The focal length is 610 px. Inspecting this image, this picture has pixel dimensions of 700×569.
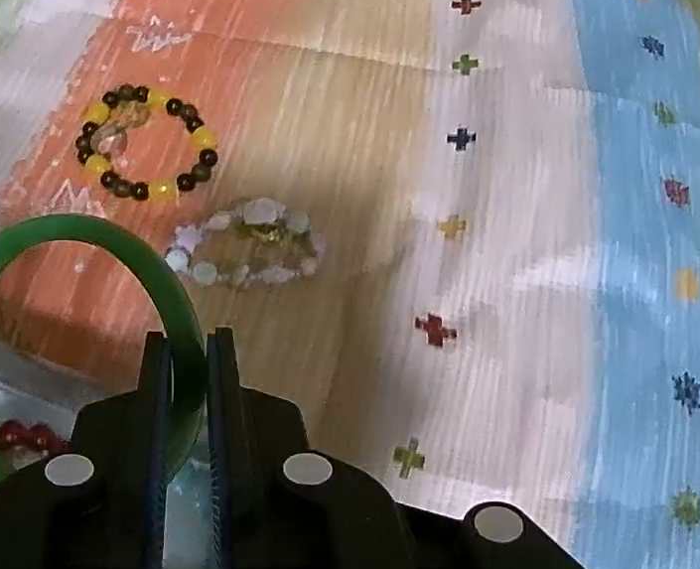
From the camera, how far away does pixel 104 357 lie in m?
0.251

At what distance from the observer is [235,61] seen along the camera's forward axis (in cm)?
33.9

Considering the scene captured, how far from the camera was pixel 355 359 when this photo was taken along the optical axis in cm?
26.4

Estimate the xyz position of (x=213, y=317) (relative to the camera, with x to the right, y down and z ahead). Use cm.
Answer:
(-6.0, 1.5, 26.5)

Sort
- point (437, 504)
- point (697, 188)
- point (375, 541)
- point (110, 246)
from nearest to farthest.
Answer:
point (375, 541), point (110, 246), point (437, 504), point (697, 188)

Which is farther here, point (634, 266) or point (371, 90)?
point (371, 90)

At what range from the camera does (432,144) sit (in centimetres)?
32.2

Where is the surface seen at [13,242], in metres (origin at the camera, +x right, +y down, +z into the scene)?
(-0.077, -0.009, 0.126)

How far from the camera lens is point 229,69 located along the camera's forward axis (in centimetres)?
33.6

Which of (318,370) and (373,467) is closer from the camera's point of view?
(373,467)

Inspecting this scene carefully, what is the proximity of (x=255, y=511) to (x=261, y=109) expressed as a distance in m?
0.280

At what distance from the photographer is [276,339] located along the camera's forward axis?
266 millimetres

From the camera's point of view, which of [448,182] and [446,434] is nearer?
[446,434]

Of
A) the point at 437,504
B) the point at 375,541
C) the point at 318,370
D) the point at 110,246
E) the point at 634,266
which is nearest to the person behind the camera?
the point at 375,541

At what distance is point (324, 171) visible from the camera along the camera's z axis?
1.013ft

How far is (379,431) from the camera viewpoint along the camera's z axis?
24.9 cm

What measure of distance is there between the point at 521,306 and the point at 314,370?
102 millimetres

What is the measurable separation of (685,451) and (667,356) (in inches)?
1.92

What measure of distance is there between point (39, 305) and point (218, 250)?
8.9 cm

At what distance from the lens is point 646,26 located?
38.3 cm

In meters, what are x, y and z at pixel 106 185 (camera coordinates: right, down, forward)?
(-0.123, -0.050, 0.290)

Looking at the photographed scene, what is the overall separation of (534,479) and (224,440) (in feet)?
0.636

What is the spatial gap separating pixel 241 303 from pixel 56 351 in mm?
87
